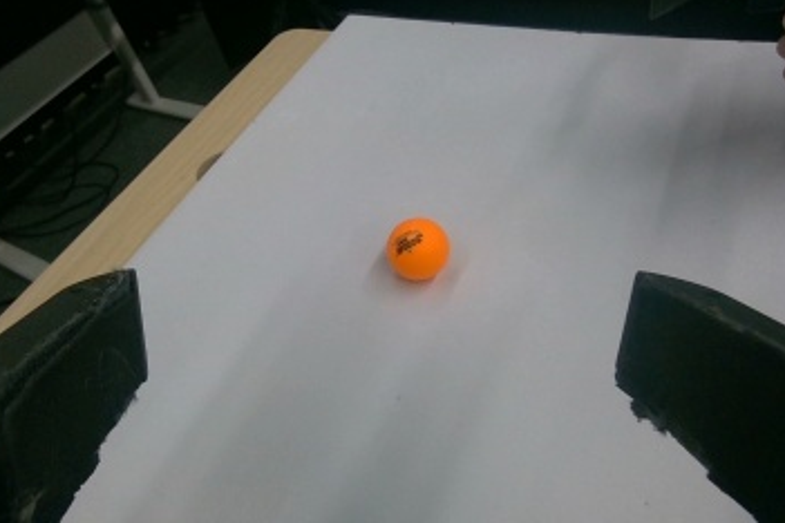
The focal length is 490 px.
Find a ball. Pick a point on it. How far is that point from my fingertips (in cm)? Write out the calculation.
Where the fingertips would meet: at (379, 287), depth ≈ 11.4 cm
Ball: at (417, 249), depth ≈ 29.9 cm
Forward = object depth − fingertip depth = 29.9 − 11.4 = 18.5 cm
Right of the fingertips ≈ 3.9 cm
Down from the fingertips ≈ -1.1 cm
Total distance = √(forward² + right² + down²) = √(18.5² + 3.9² + (-1.1)²) = 18.9 cm
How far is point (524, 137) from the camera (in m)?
0.39
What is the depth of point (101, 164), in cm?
169.0
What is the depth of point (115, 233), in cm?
44.6
